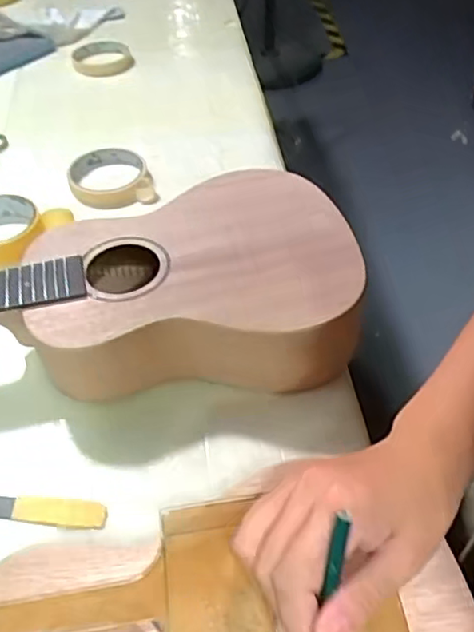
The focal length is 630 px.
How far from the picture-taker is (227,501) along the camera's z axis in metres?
0.355

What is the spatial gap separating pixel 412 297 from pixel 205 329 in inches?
66.54

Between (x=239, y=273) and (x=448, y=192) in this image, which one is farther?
(x=448, y=192)

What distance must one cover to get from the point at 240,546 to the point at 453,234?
190.1 centimetres

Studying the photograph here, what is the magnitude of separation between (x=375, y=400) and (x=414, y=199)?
662 millimetres

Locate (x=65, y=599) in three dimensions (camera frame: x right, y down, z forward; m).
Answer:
(-0.089, 0.148, 0.324)

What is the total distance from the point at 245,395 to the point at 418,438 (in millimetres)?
206

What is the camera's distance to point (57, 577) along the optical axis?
0.334 metres

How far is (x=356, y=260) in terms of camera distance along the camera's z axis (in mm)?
488

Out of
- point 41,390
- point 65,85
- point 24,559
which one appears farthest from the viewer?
point 65,85

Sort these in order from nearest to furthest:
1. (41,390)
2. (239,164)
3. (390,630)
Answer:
(390,630) → (41,390) → (239,164)

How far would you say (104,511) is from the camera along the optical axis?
43.5cm

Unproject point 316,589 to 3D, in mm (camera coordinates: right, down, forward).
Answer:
(33, 114, 258)

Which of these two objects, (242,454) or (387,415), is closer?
(242,454)

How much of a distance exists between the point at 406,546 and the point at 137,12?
943mm

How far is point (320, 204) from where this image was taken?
545 mm

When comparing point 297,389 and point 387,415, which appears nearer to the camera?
point 297,389

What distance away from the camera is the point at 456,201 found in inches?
79.14

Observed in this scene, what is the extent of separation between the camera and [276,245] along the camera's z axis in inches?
20.11

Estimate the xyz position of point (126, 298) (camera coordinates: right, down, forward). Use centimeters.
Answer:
(-8.4, -1.3, 48.2)

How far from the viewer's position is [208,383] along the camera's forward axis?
19.74 inches

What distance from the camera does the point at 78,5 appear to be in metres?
1.041

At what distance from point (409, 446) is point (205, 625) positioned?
0.443 ft
